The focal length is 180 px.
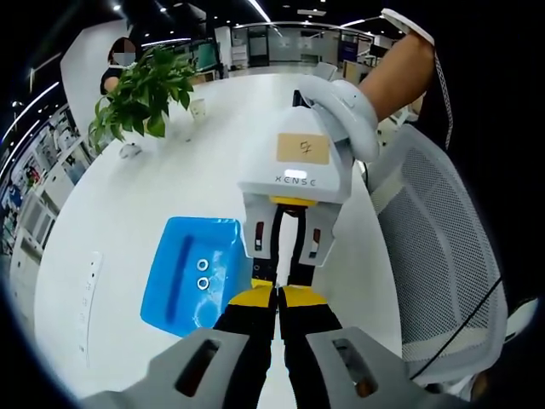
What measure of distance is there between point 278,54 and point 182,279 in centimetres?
666.7

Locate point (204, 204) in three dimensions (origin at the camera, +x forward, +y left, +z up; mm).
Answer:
(332, 138, 1)

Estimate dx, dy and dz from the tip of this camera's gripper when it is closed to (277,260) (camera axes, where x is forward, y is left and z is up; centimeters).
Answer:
(5.1, 0.2, 0.6)

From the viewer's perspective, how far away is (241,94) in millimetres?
831

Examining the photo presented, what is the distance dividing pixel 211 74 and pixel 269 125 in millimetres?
3009

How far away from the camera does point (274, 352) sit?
0.172 metres

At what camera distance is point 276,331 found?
19.1cm

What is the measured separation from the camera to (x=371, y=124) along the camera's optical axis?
0.254 feet

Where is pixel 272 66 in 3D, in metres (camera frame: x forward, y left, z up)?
(4.640, 0.112, 4.571)

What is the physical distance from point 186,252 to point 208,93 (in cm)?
109.1

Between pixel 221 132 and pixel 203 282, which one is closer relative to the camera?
pixel 203 282

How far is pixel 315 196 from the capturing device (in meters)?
0.087

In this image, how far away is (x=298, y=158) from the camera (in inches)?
3.26

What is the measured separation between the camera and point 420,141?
9.24 inches

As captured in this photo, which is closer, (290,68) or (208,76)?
(208,76)

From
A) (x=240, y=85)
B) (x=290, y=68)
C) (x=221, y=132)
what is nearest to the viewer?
(x=221, y=132)

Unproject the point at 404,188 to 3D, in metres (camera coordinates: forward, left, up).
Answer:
(0.288, -0.256, 0.033)

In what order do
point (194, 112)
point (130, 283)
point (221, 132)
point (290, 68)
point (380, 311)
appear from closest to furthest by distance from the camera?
1. point (380, 311)
2. point (130, 283)
3. point (221, 132)
4. point (194, 112)
5. point (290, 68)

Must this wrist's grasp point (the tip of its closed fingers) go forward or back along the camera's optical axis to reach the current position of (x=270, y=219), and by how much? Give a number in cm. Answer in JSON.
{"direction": "forward", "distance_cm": 4.1}

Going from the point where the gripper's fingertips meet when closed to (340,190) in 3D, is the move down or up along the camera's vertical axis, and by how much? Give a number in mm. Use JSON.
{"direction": "up", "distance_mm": 66}

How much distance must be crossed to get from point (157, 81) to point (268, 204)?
484 millimetres

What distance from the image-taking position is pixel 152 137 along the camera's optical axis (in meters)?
0.577

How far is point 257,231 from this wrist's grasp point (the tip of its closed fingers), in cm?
6.0

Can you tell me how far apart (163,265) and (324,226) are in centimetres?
22.6

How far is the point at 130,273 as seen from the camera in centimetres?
23.5

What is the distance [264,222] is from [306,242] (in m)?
0.041
